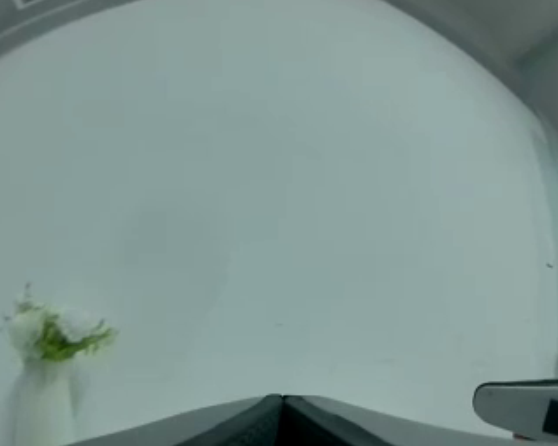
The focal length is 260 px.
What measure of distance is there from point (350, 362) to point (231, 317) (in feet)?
0.921

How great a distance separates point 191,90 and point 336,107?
15.08 inches

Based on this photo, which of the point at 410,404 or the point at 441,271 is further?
the point at 441,271

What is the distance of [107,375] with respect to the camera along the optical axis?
0.378 metres

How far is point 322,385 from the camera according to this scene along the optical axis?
0.480 m

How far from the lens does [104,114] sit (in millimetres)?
531

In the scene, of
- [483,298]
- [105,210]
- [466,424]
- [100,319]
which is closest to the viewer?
[100,319]

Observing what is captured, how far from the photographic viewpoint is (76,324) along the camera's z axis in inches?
10.28

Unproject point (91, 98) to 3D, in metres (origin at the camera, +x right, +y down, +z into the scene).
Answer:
(-0.436, -0.308, 0.535)

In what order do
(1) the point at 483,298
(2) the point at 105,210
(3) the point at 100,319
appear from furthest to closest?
1. (1) the point at 483,298
2. (2) the point at 105,210
3. (3) the point at 100,319

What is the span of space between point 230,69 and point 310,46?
29.2 cm

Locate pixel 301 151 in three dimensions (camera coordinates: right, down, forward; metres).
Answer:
(0.054, -0.174, 0.637)

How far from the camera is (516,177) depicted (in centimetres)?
95.7

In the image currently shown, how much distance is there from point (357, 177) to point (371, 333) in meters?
0.384

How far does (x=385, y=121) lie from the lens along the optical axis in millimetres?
760

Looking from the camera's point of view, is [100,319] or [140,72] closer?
[100,319]

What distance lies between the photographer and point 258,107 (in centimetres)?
64.1

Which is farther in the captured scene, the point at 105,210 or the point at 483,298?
the point at 483,298

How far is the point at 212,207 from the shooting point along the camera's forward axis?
535 mm

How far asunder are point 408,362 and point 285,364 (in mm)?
321

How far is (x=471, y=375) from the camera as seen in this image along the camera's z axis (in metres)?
0.592

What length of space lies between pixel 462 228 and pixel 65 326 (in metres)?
0.971

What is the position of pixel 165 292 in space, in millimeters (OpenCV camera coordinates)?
(-214, 127, 458)
